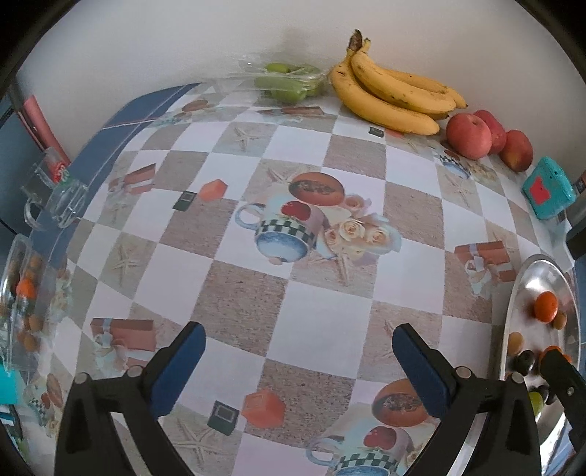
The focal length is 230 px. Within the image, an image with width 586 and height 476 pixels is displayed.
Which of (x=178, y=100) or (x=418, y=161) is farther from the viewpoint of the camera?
(x=178, y=100)

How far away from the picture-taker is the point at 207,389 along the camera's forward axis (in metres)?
0.137

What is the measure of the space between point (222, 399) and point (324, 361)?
0.264ft

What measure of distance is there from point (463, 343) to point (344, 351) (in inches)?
4.33

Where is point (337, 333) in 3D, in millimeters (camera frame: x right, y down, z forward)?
(30, 55, 155)

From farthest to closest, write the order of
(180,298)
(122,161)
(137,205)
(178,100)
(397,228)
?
(178,100) → (122,161) → (137,205) → (397,228) → (180,298)

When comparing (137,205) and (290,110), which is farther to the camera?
(290,110)

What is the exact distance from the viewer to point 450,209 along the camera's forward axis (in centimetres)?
19.5

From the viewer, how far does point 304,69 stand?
25.8 centimetres

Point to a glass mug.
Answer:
(55, 198)

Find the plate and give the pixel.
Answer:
(531, 271)

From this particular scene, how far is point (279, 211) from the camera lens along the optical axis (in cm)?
19.8

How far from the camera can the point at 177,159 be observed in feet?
0.763

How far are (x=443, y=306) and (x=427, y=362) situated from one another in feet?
0.375

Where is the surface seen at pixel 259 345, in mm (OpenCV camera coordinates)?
(-27, 63, 153)

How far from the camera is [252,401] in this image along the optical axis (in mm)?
135

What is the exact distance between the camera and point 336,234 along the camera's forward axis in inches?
7.36

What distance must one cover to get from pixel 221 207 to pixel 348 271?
13.0cm

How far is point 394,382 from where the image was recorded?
13.8 cm
